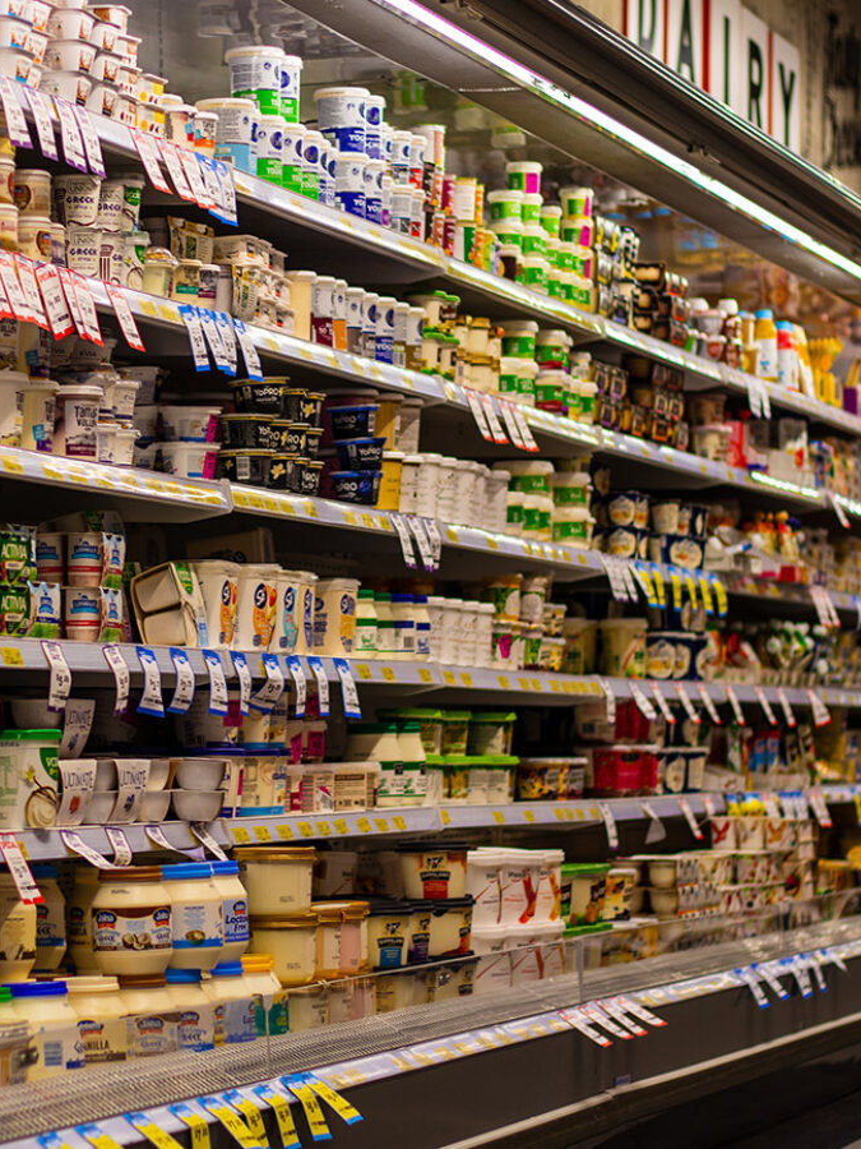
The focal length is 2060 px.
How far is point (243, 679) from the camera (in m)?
3.875
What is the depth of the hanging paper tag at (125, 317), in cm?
357.6
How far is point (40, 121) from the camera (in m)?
3.355
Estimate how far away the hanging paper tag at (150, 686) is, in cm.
359.8
